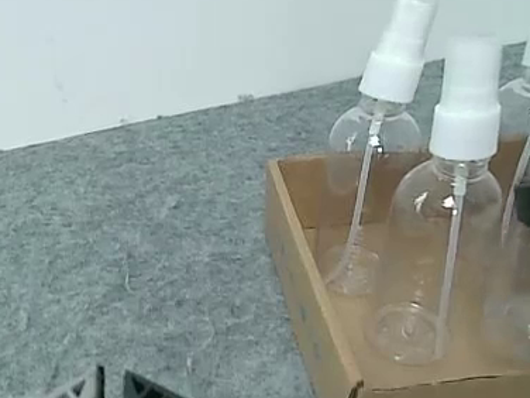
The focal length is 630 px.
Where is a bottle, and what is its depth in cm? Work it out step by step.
Position in the image: (446, 205)
Endpoints: (415, 363), (482, 38)
Apparent size = sqrt((482 - 415)^2 + (363 - 38)^2) = 332 px
Actual size ≈ 13.2 cm
Depth = focal length * actual size / apparent size = 630 * 13.2 / 332 = 25.0 cm
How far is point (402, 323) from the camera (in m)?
0.286
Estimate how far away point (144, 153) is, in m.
0.400
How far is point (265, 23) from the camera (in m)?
0.437
